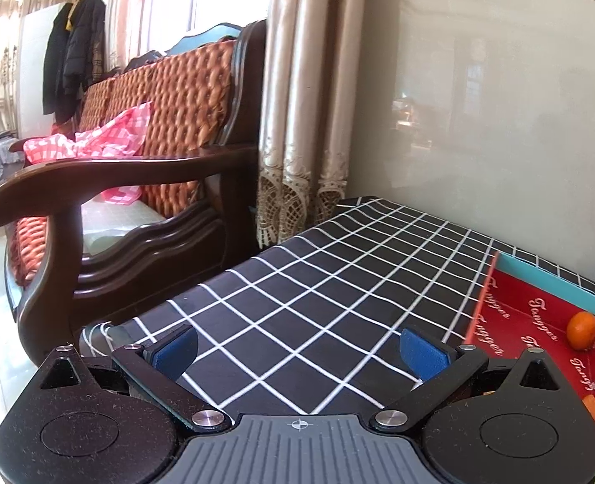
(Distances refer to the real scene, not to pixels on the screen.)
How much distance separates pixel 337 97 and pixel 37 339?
705 millimetres

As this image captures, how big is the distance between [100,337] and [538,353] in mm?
319

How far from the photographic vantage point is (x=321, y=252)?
378 mm

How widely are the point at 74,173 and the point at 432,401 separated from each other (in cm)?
49.4

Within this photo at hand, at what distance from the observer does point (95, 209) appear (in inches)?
26.30

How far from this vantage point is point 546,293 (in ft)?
0.842

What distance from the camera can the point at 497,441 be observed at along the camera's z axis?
0.145 feet

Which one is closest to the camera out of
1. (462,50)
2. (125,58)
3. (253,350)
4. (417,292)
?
(253,350)

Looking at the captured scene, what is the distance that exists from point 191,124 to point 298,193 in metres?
0.351

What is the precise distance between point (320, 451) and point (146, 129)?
1008 mm

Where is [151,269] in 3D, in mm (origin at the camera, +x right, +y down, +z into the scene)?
(-286, 53, 566)

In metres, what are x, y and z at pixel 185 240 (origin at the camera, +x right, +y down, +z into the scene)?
(-0.236, -0.003, 0.632)

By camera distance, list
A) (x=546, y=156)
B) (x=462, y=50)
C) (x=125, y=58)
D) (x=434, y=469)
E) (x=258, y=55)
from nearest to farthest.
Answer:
(x=434, y=469) < (x=546, y=156) < (x=462, y=50) < (x=258, y=55) < (x=125, y=58)

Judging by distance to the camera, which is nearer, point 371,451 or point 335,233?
point 371,451

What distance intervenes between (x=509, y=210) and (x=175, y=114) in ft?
2.659

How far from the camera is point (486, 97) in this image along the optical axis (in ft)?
1.434

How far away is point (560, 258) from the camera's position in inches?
16.26

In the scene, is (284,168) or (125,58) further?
(125,58)

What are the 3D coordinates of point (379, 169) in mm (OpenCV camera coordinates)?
(168, -149, 615)

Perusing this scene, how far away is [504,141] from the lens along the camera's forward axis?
44.1 cm

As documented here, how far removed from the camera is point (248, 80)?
61.8 cm

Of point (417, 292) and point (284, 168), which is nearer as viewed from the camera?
point (417, 292)

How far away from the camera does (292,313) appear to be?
0.270m
